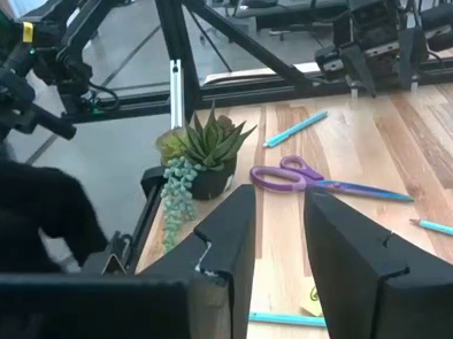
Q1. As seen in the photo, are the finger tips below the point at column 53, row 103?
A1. yes

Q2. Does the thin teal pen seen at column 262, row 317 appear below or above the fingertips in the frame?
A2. below

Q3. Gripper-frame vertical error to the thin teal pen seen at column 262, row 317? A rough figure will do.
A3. down 0.22 m

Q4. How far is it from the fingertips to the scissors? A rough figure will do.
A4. roughly 0.39 m

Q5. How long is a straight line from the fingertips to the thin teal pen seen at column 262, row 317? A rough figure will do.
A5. roughly 0.28 m

